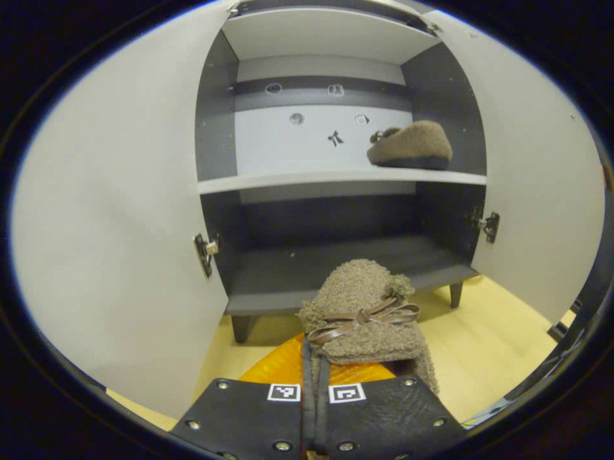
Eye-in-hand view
* **est. distance the spot at (293, 263) to the spot at (257, 116) (inches):** 17
* **nearer item, the spot at (313, 200) vs the spot at (453, 177):** spot at (453, 177)
* **estimated depth of the spot at (348, 119) (inches):** 18
* **camera depth of the spot at (293, 263) (inches):** 15
* **larger camera distance the spot at (483, 262) or the spot at (439, 220):** spot at (439, 220)
* **depth of the spot at (257, 116) (inches):** 17
